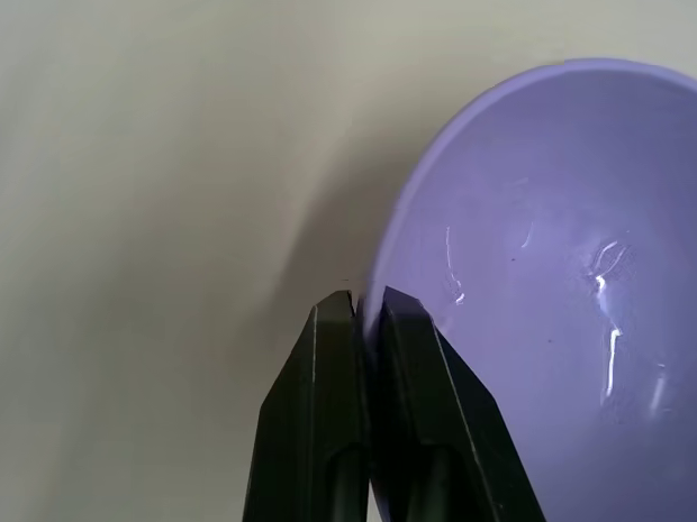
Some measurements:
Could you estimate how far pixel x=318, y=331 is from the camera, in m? 0.072 meters
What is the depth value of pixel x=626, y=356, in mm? 142 millimeters
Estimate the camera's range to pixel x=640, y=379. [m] 0.142 meters
